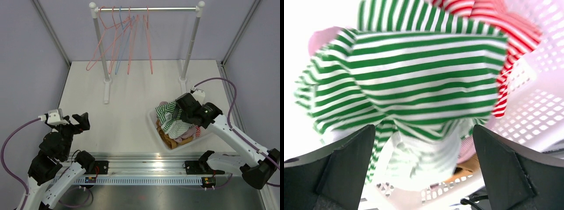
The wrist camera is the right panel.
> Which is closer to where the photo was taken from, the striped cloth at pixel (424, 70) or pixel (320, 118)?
the striped cloth at pixel (424, 70)
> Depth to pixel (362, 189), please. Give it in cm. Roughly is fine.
12 centimetres
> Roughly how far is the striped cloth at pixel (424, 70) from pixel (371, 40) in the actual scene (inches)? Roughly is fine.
2 inches
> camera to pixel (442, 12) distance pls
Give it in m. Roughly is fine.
0.14 metres
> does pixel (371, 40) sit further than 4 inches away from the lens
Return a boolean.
true
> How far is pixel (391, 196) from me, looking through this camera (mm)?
244 millimetres
